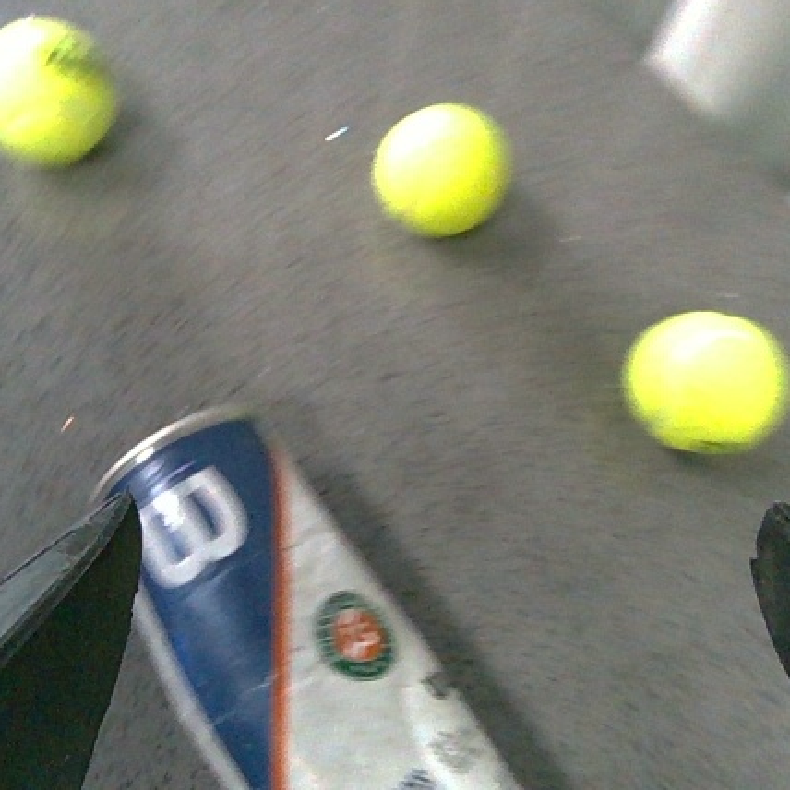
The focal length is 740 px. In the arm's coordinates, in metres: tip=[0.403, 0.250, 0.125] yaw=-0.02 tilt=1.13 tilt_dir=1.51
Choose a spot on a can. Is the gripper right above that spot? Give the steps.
Can: pixel (296, 670)
Where the gripper would land: (349, 710)
Error right in the image ≈ -0.017 m
Error up in the image ≈ 0.011 m
Image right, in the arm's axes = (cos(yaw), sin(yaw)) = (cos(-0.02), sin(-0.02)) = (1.000, -0.020)
Image up, in the arm's axes = (-sin(yaw), cos(yaw)) = (0.020, 1.000)
Move = error right * image right + error up * image up = -0.017 * (1.000, -0.020) + 0.011 * (0.020, 1.000) = (-0.017, 0.011) m
Goal = tip + move = (0.403, 0.250) + (-0.017, 0.011) = (0.386, 0.261) m
Distance to move = sqrt((-0.017)^2 + 0.011^2) = 0.02025 m
Lined up (within 0.02 m)? 0.02025 >= 0.02, so no
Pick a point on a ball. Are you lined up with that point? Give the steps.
Ball: pixel (443, 161)
Where the gripper would land: (349, 710)
Error right in the image ≈ 0.039 m
Error up in the image ≈ 0.251 m
Image right, in the arm's axes = (cos(yaw), sin(yaw)) = (cos(-0.02), sin(-0.02)) = (1.000, -0.020)
Image up, in the arm's axes = (-sin(yaw), cos(yaw)) = (0.020, 1.000)
Move = error right * image right + error up * image up = 0.039 * (1.000, -0.020) + 0.251 * (0.020, 1.000) = (0.044, 0.250) m
Goal = tip + move = (0.403, 0.250) + (0.044, 0.250) = (0.447, 0.500) m
Distance to move = sqrt(0.044^2 + 0.250^2) = 0.254 m
Lined up (within 0.02 m)? 0.254 >= 0.02, so no
